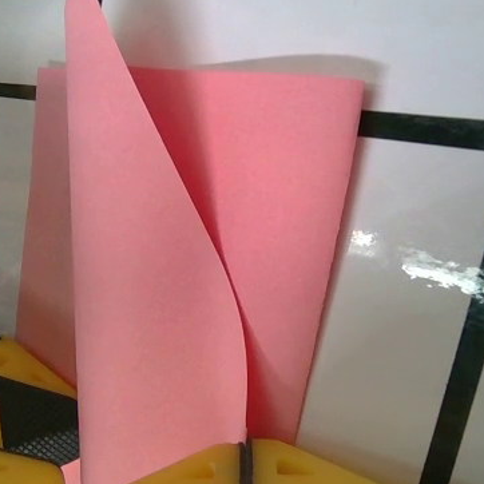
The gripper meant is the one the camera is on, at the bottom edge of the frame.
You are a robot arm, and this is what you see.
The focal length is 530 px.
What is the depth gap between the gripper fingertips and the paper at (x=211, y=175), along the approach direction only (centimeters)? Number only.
2.7
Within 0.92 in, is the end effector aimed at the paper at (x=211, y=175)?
No.
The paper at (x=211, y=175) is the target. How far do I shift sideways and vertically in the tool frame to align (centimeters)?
left: 0.7 and up: 4.6
